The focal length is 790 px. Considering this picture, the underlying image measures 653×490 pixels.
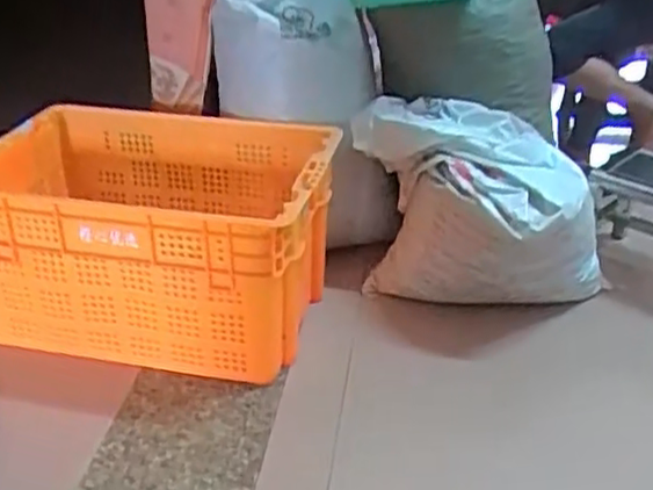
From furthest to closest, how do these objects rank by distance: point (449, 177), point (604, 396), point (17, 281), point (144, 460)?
point (604, 396)
point (449, 177)
point (17, 281)
point (144, 460)

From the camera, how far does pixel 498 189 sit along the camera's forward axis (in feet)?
4.779

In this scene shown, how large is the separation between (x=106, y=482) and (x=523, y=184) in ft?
2.887

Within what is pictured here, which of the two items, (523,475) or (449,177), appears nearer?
(449,177)

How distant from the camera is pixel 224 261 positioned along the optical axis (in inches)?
48.46

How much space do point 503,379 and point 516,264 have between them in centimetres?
28.7

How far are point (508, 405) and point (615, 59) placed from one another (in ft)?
4.361

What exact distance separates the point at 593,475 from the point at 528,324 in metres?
0.413

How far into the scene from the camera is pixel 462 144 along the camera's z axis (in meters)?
1.584

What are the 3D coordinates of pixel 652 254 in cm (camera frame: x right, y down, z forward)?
(78.3, 2.4, 190.7)

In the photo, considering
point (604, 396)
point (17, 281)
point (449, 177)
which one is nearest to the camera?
point (17, 281)

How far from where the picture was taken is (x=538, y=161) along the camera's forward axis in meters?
1.542

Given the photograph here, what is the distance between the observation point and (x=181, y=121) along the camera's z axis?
1.514 meters

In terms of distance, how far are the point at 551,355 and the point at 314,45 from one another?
78.1 centimetres

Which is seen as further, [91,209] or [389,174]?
[389,174]

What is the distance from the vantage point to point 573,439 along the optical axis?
5.594 feet

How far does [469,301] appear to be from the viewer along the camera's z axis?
5.199 feet

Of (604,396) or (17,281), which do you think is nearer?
(17,281)

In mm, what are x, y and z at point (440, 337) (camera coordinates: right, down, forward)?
(234, 190, 1625)

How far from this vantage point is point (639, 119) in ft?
8.324

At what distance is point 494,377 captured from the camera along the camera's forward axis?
64.59 inches

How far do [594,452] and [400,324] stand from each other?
0.513 meters

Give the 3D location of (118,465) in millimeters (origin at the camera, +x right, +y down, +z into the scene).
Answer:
(-309, 328, 1170)
